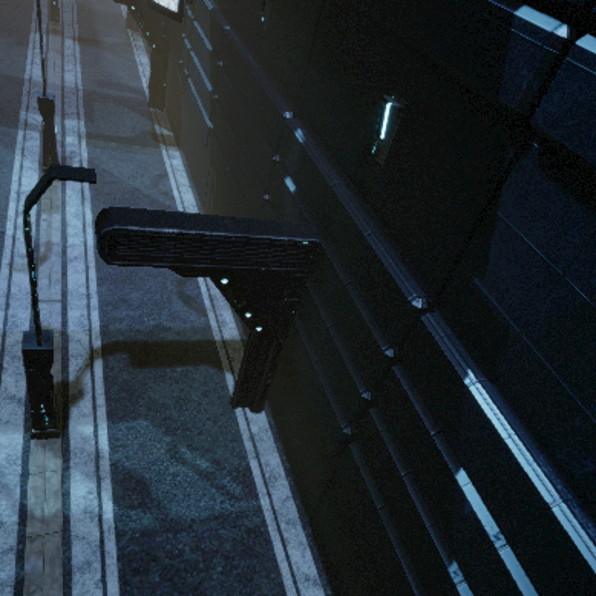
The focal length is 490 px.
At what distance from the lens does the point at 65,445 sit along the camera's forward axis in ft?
32.5

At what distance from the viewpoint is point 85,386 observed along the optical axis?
11102 mm

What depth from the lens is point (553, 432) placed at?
4565 millimetres

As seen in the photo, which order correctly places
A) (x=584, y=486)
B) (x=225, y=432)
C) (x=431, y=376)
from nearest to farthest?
1. (x=584, y=486)
2. (x=431, y=376)
3. (x=225, y=432)

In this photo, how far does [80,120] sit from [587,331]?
21818mm

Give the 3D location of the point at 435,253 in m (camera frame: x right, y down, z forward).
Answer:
(1.79, -0.55, 6.30)

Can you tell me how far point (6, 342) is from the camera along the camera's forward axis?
1153cm

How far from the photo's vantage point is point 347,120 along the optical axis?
28.0 ft

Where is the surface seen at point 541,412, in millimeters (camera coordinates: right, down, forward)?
(2454, 1161, 4706)

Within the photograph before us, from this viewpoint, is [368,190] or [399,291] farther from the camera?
[368,190]

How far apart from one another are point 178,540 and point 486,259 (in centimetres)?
743

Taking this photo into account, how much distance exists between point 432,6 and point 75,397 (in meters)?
9.79

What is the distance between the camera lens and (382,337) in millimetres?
7126

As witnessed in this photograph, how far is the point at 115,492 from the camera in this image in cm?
934

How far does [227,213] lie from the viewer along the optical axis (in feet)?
50.3

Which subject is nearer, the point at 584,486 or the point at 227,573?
the point at 584,486

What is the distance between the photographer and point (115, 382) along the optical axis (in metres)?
11.4

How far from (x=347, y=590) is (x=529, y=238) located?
687cm

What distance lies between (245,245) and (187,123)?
1402 centimetres

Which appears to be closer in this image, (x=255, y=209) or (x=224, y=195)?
(x=255, y=209)

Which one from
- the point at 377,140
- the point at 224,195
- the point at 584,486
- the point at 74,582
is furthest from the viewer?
the point at 224,195

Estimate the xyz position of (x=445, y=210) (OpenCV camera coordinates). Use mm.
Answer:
(1852, -1068, 6161)

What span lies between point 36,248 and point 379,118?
11096 millimetres
